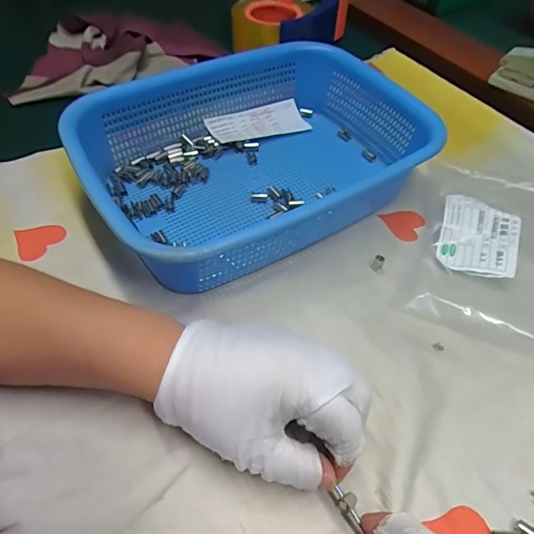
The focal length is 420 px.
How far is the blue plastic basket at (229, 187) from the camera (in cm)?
37.4
